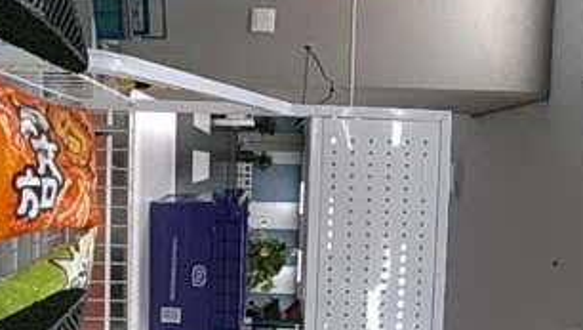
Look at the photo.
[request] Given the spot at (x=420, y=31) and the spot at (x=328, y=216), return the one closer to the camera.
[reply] spot at (x=328, y=216)
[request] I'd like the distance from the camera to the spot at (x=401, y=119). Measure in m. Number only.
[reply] 0.58
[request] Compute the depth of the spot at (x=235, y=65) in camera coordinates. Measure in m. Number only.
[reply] 2.19
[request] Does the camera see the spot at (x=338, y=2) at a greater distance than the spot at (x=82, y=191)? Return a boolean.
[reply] true
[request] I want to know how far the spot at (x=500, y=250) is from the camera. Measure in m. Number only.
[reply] 2.65
